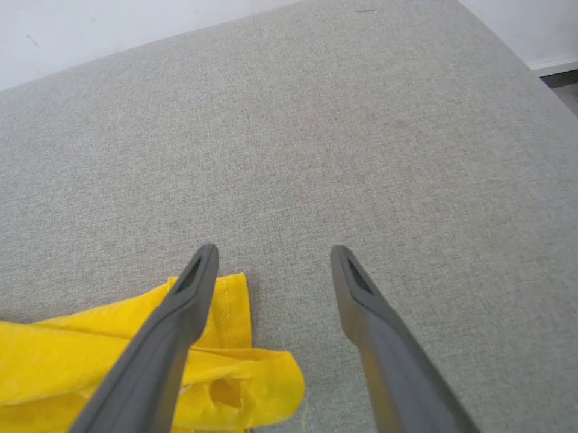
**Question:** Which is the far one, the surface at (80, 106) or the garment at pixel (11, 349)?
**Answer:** the surface at (80, 106)

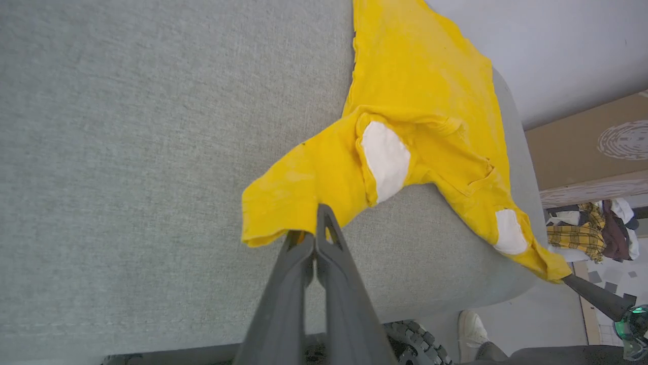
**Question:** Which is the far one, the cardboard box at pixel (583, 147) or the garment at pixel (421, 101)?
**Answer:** the cardboard box

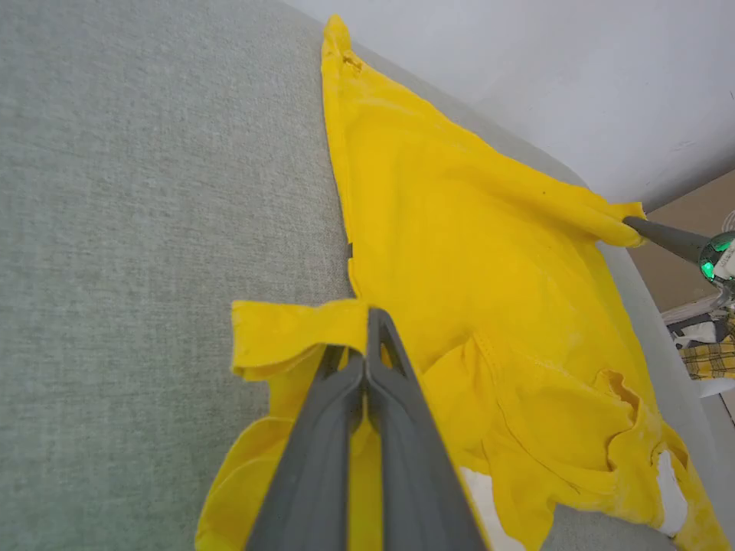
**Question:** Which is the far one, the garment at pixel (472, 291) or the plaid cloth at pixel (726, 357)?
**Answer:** the plaid cloth

